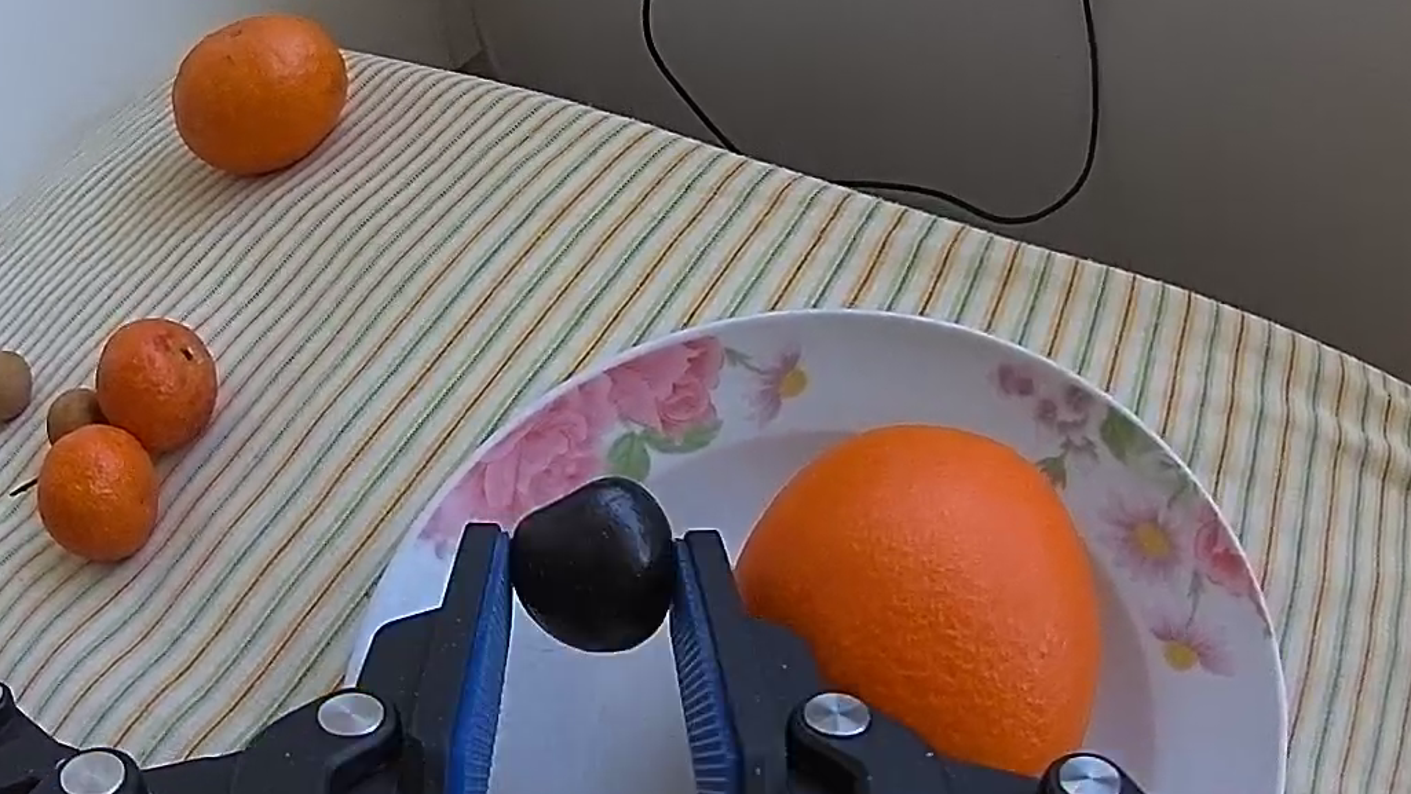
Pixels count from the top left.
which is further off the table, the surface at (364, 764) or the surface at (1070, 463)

The surface at (364, 764).

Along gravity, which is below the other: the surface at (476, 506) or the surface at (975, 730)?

The surface at (476, 506).

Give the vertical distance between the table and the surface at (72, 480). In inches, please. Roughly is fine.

1 inch.

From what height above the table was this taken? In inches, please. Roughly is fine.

7 inches.

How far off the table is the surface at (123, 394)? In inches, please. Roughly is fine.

1 inch.

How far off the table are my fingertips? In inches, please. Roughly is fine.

2 inches.

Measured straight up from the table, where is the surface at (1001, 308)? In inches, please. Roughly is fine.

0 inches.

